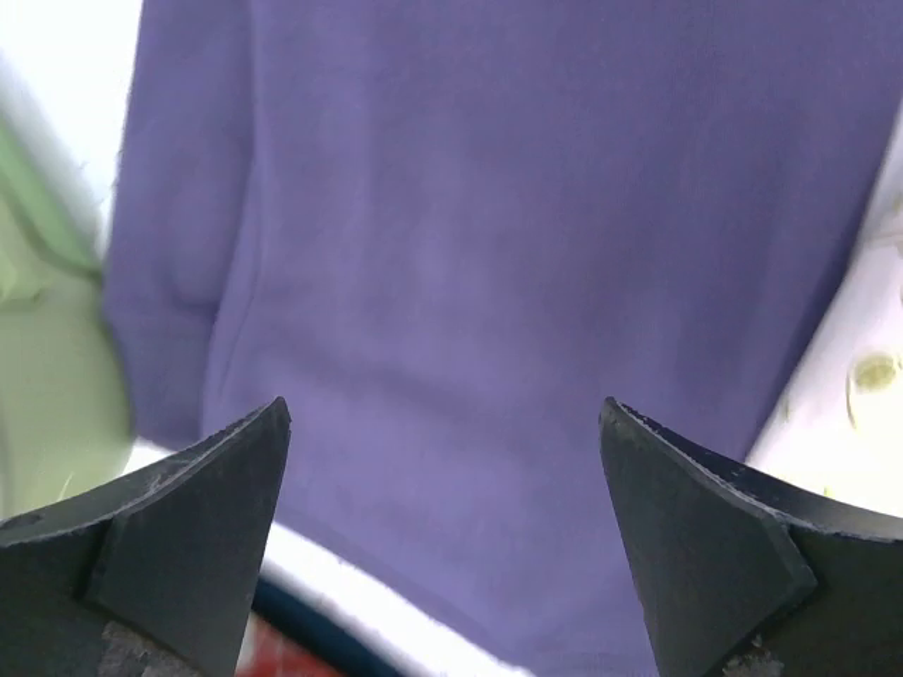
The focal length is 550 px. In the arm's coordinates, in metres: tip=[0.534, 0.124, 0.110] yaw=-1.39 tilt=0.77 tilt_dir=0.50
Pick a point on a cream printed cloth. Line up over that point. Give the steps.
Cream printed cloth: pixel (833, 436)
Going straight down, the gripper lands at: (496, 368)
Offset right in the picture ~ 0.106 m
Offset up in the picture ~ -0.009 m
Picture right, in the arm's axes = (cos(yaw), sin(yaw)) = (cos(-1.39), sin(-1.39)) = (0.180, -0.984)
Picture up, in the arm's axes = (-sin(yaw), cos(yaw)) = (0.984, 0.180)
Move = offset right * picture right + offset up * picture up = 0.106 * (0.180, -0.984) + (-0.009) * (0.984, 0.180) = (0.010, -0.106) m
Target = tip + move = (0.534, 0.124) + (0.010, -0.106) = (0.544, 0.018) m
Distance to move = sqrt(0.010**2 + (-0.106)**2) = 0.106 m
Lined up before moving (within 0.02 m)? 0.106 >= 0.02, so no
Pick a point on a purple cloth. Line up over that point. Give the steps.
Purple cloth: pixel (446, 224)
Going straight down, the gripper lands at: (496, 368)
Offset right in the picture ~ -0.019 m
Offset up in the picture ~ 0.055 m
Picture right, in the arm's axes = (cos(yaw), sin(yaw)) = (cos(-1.39), sin(-1.39)) = (0.180, -0.984)
Picture up, in the arm's axes = (-sin(yaw), cos(yaw)) = (0.984, 0.180)
Move = offset right * picture right + offset up * picture up = -0.019 * (0.180, -0.984) + 0.055 * (0.984, 0.180) = (0.051, 0.029) m
Target = tip + move = (0.534, 0.124) + (0.051, 0.029) = (0.585, 0.153) m
Distance to move = sqrt(0.051**2 + 0.029**2) = 0.059 m
Lined up before moving (within 0.02 m)? 0.059 >= 0.02, so no
